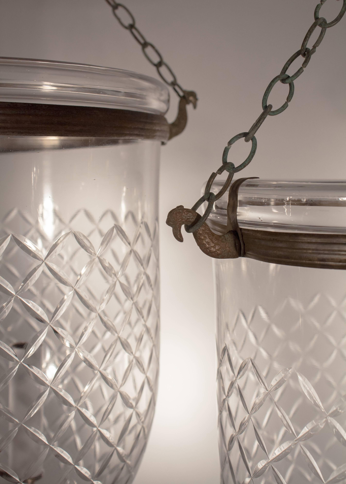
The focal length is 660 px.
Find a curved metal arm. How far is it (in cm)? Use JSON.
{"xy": [182, 114], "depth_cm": 43.9}
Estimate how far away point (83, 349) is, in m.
0.345
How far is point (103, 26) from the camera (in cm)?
52.9
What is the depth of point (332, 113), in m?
0.498
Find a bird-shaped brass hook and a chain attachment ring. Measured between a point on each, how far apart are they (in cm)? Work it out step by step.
Bird-shaped brass hook: pixel (206, 235), depth ≈ 30.5 cm
Chain attachment ring: pixel (269, 90), depth ≈ 30.6 cm
Difference across the image ≈ 7.3 cm
Depth difference = 30.6 - 30.5 = 0.1 cm
Total distance = √(difference across the image² + depth difference²) = √(7.3² + 0.1²) = 7.3 cm
